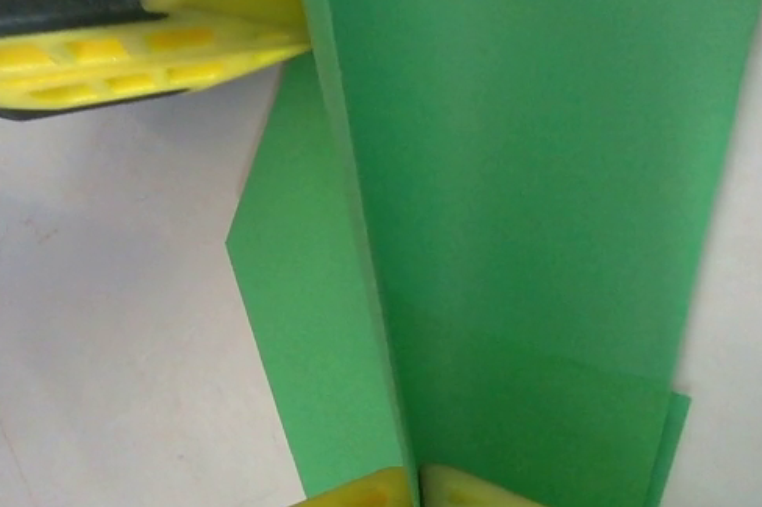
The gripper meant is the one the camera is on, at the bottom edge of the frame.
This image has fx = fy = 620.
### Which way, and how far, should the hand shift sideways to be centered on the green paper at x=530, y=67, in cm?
1.9 right

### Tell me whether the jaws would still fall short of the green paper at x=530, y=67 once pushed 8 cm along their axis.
No.

